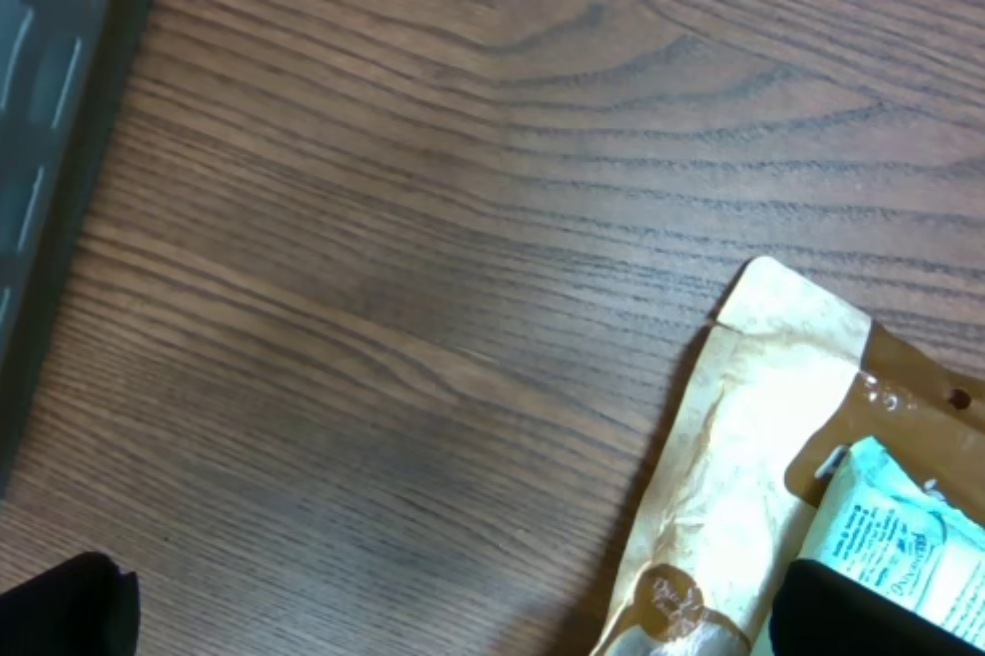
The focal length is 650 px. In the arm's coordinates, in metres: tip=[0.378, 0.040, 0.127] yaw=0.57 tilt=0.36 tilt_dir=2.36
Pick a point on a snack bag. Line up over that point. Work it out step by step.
Snack bag: pixel (807, 382)
Where the gripper would land: (466, 422)
Error right in the image ≈ 0.105 m
Error up in the image ≈ 0.018 m
Image right, in the arm's axes = (cos(yaw), sin(yaw)) = (cos(0.57), sin(0.57)) = (0.842, 0.540)
Image up, in the arm's axes = (-sin(yaw), cos(yaw)) = (-0.540, 0.842)
Move = error right · image right + error up · image up = 0.105 · (0.842, 0.540) + 0.018 · (-0.540, 0.842) = (0.079, 0.072) m
New position = tip + move = (0.378, 0.040) + (0.079, 0.072) = (0.457, 0.112) m
Length of the move = √(0.079² + 0.072²) = 0.107 m
Already lined up (within 0.02 m)? 0.107 ≥ 0.02, so no
